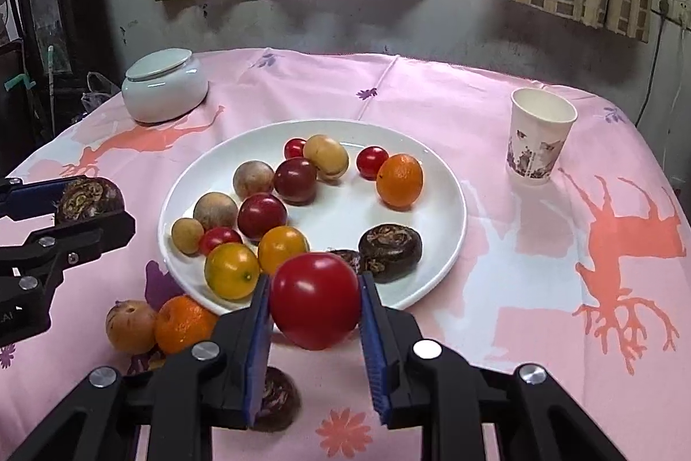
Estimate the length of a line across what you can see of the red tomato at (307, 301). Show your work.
True size: about 2.9 cm
Edge pixels: (268, 301), (360, 301)
Apparent size = 360 - 268 = 92 px
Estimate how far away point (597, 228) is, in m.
0.257
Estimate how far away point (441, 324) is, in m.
0.224
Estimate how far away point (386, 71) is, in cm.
52.2
